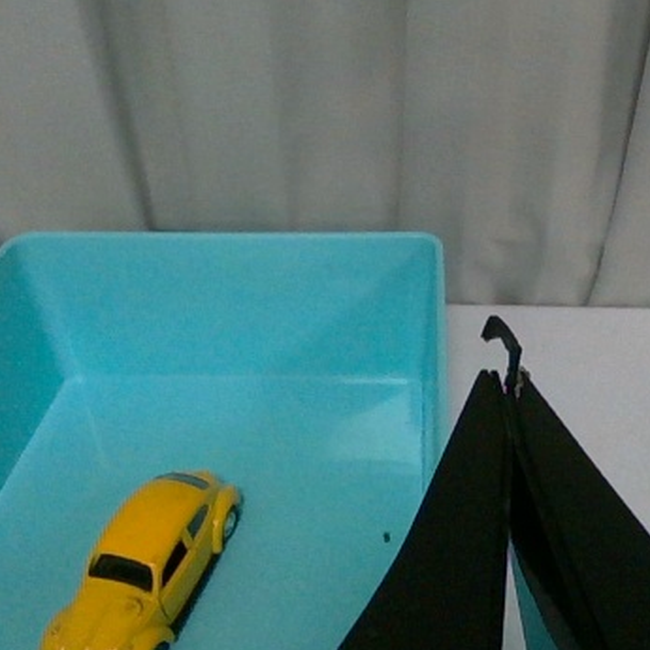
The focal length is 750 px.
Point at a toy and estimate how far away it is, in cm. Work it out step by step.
Location: (149, 562)
Edge pixels: (94, 546), (191, 602)
Size in pixels = sqrt((191 - 94)^2 + (602 - 546)^2) = 112 px
Physical size: about 4.8 cm
Depth = focal length * physical size / size in pixels = 750 * 4.8 / 112 = 32.1 cm
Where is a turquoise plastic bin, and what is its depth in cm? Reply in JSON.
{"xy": [100, 364], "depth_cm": 45.7}
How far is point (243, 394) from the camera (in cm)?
45.0
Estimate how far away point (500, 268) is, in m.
0.504
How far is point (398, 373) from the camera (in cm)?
46.2
